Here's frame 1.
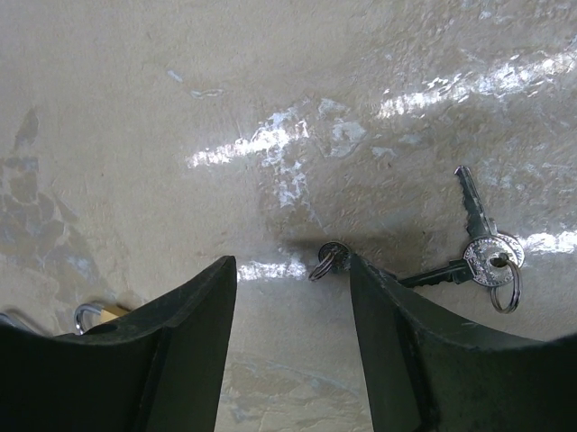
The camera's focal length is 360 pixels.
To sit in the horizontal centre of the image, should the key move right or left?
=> Left.
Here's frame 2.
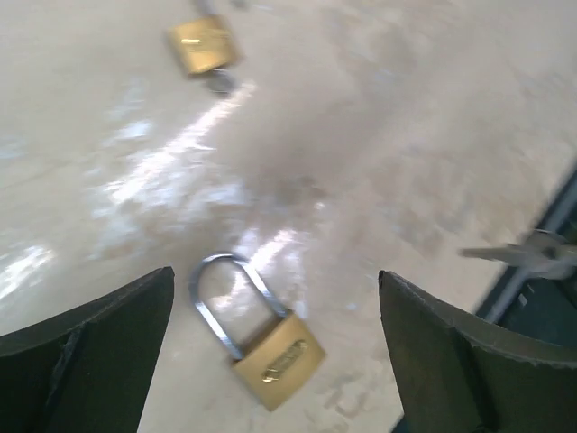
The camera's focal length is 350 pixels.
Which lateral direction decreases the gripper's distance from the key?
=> Right.
